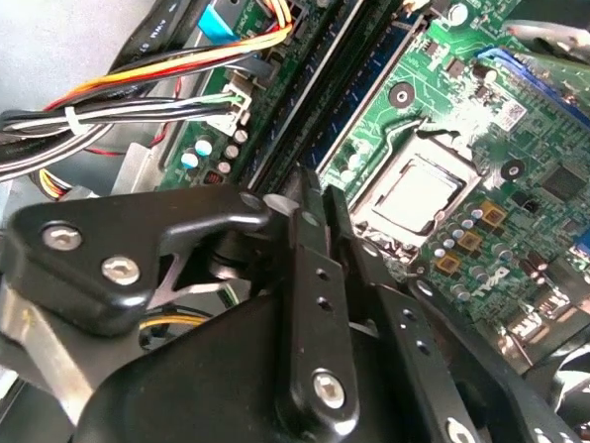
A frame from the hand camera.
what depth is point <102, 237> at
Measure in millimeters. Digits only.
77
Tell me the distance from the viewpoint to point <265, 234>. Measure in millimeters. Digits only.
115
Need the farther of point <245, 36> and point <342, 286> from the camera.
point <245, 36>
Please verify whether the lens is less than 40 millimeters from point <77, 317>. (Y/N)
N.
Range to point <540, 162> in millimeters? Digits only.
203
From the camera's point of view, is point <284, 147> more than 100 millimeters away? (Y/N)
Y.
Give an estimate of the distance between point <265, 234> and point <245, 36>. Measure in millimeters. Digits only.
99
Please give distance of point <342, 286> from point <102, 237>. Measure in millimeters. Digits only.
54
